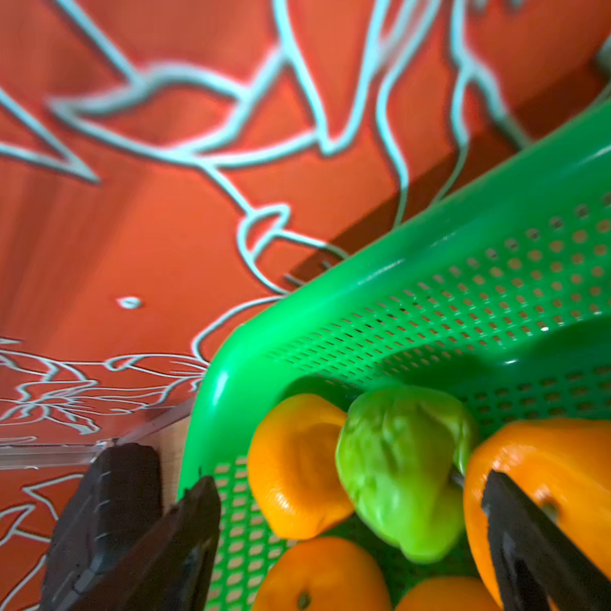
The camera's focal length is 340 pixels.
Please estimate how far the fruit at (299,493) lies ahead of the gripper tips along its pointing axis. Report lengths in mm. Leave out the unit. 57
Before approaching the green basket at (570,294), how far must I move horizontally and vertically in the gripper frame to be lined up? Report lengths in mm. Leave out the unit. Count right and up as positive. 92, 24
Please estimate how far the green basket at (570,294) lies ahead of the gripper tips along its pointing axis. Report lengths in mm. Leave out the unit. 72
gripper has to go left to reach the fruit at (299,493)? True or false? true
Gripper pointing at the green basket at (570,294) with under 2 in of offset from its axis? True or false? false
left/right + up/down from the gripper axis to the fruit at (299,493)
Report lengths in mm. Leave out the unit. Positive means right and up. -31, -78
